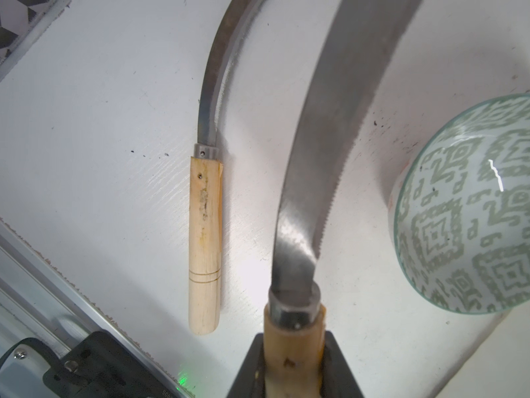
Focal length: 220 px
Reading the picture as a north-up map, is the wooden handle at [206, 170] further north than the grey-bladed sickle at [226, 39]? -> no
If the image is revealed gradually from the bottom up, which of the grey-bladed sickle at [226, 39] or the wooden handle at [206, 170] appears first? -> the wooden handle
